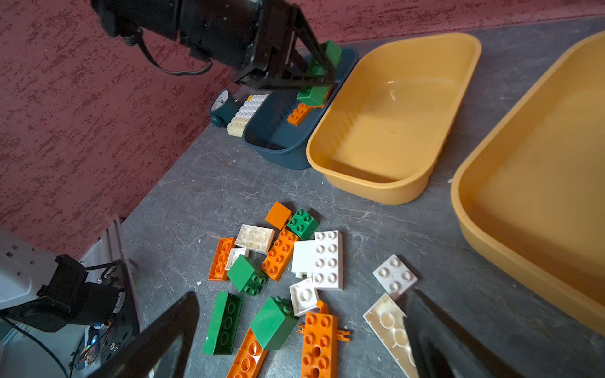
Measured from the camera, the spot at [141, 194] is 66.1 cm away.
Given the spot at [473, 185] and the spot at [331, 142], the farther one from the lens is the spot at [331, 142].
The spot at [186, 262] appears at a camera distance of 39.9 cm.
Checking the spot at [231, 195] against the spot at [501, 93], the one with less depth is the spot at [501, 93].
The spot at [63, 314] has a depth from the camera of 32.2 cm.
